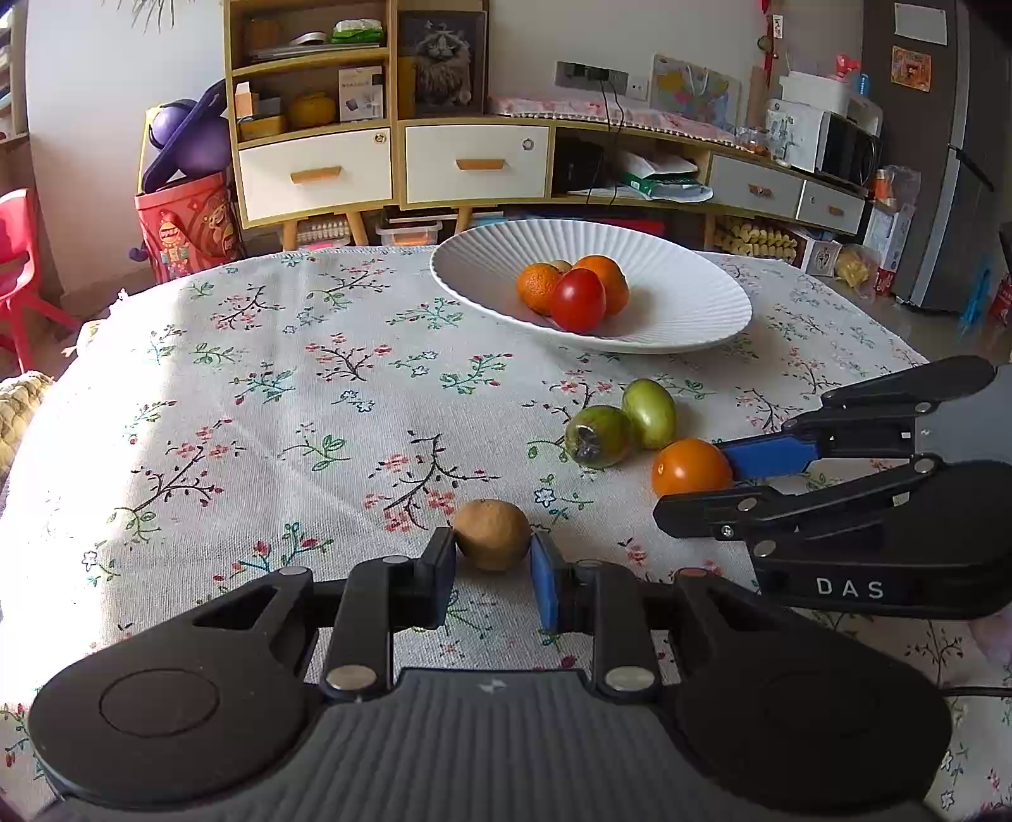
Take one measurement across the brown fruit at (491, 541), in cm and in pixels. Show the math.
Physical size ~ 2.4 cm
Endpoints: (491, 499), (491, 571)
Apparent size = 571 - 499 = 72 px
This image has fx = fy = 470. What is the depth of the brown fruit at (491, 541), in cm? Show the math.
Distance = focal length * physical size / apparent size = 470 * 2.4 / 72 = 15.7 cm
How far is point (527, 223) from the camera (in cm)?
35.4
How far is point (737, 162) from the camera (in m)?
1.153
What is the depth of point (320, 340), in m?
0.280
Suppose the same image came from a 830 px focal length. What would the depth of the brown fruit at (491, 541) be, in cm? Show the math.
Distance = focal length * physical size / apparent size = 830 * 2.4 / 72 = 27.7 cm
